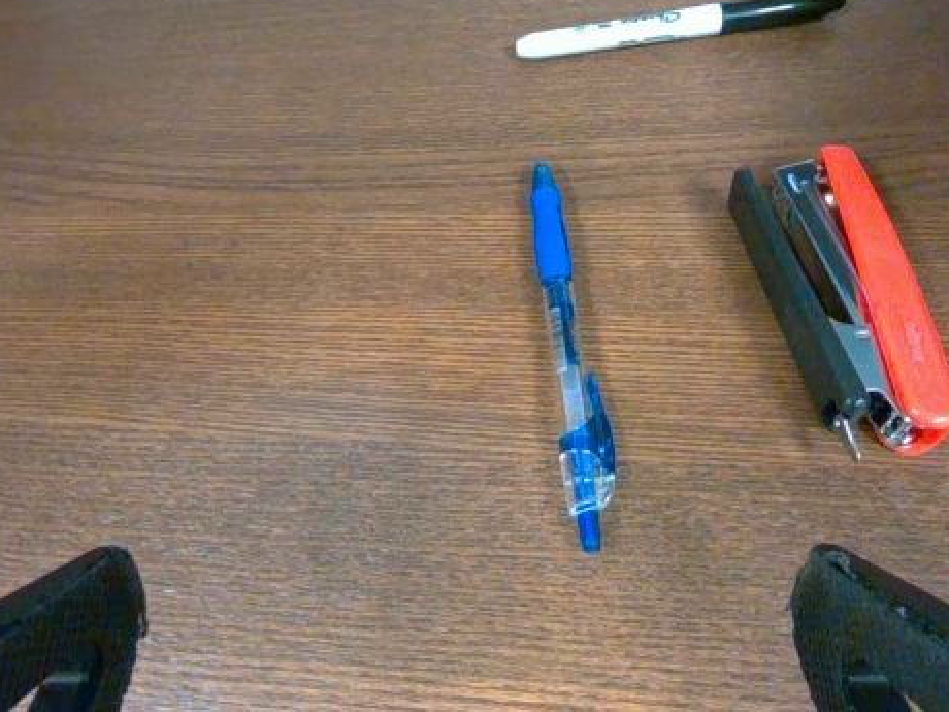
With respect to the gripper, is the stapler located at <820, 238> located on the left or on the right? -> right
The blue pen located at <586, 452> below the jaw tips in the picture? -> no
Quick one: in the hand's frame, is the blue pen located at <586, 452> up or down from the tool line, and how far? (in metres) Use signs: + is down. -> 0.04
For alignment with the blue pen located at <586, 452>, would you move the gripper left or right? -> right
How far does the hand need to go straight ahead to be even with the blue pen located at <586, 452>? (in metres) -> 0.09
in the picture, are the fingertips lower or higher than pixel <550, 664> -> higher
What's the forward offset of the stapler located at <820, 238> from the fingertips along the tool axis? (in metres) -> 0.13
